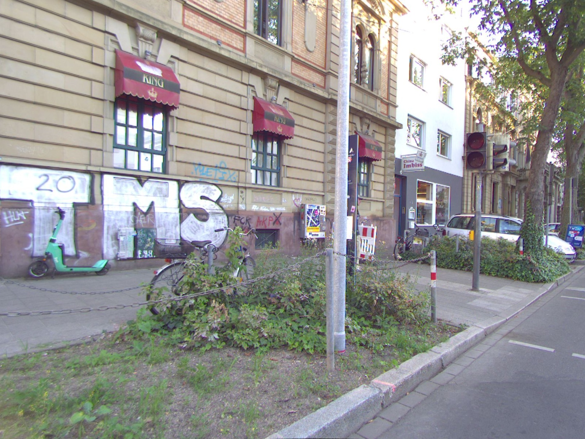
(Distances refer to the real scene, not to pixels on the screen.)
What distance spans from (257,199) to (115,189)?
3738 mm

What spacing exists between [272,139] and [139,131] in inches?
154

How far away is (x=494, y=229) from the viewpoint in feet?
42.7

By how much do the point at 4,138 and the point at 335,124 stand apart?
5.96m

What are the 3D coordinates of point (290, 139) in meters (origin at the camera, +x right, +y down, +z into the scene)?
(-0.06, -2.37, 11.18)

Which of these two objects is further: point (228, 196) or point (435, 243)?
point (435, 243)

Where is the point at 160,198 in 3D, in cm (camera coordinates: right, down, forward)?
(-292, -44, 821)

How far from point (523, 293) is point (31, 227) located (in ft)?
31.1

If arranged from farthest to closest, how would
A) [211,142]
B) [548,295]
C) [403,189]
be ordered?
[403,189] → [211,142] → [548,295]

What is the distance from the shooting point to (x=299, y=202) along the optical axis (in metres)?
11.2

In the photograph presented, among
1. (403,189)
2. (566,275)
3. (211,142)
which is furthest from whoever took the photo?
(403,189)

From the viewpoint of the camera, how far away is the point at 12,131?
650 centimetres

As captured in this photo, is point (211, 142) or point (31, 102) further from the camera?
point (211, 142)

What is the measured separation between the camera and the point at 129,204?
7.79m

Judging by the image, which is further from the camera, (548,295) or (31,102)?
(548,295)

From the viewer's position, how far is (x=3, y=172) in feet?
21.2

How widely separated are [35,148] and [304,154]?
22.9 ft

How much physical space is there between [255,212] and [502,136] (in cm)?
628

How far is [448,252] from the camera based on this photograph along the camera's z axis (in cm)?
1010

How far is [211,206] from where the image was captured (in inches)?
365

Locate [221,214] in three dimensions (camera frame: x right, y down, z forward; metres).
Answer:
(-1.80, -0.12, 9.32)

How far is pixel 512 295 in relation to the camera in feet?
22.8

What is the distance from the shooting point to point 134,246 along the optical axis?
7.80 metres
